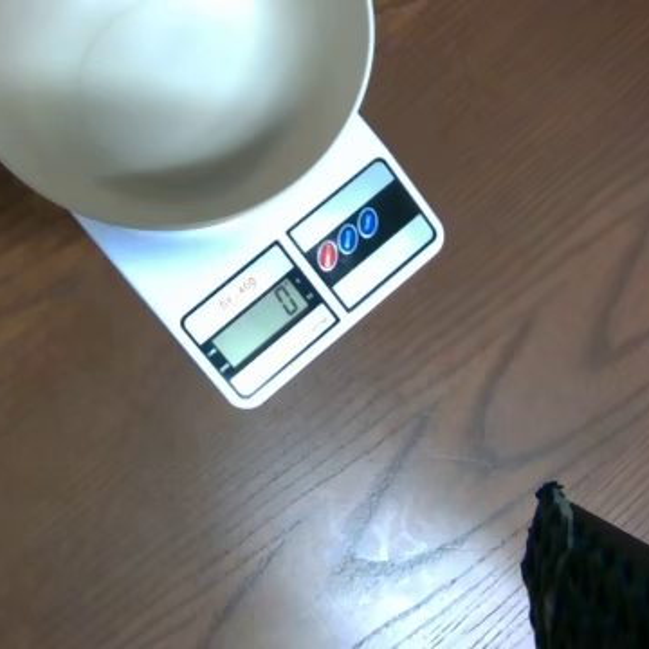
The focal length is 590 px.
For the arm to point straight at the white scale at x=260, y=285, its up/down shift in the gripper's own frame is 1.8 inches down.
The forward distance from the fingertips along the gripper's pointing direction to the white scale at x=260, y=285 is 8.5 inches.
